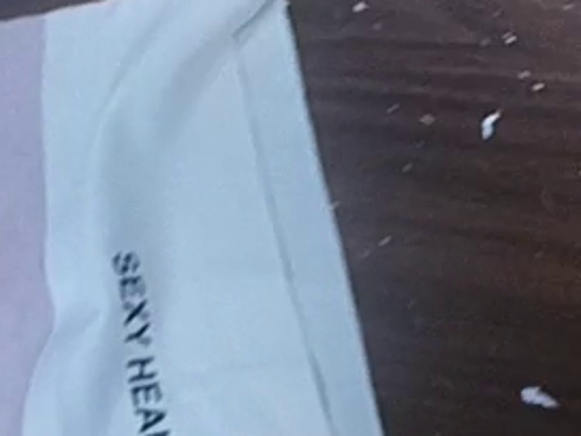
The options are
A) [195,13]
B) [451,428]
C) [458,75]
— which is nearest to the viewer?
[451,428]

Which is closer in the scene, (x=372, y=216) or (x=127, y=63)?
(x=372, y=216)

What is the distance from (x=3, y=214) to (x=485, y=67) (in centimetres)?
14.0

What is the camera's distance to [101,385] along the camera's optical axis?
0.580ft

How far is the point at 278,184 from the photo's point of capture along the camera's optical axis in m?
0.184

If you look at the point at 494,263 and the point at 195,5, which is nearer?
the point at 494,263

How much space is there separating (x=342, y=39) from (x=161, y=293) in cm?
8.3

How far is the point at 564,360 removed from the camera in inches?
6.28

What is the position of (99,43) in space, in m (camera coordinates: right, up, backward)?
(-0.057, 0.053, -0.208)

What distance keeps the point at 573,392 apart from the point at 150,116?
0.430 ft

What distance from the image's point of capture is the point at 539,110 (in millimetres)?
178

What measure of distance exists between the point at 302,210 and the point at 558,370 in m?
0.074

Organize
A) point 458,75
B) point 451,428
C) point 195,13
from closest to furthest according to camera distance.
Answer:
point 451,428
point 458,75
point 195,13

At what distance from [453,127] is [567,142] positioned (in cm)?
2.9

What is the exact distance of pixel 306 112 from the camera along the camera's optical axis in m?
0.189

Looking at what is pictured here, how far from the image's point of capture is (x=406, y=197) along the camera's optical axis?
178 mm

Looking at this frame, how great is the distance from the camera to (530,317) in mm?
164

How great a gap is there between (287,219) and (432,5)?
0.072 meters

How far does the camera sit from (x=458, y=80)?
0.184m

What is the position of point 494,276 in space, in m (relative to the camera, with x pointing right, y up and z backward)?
(0.049, -0.014, -0.168)

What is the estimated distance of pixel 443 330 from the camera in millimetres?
167

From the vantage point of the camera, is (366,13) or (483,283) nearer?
(483,283)

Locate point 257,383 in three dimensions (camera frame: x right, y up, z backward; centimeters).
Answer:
(-0.8, -4.0, -17.1)
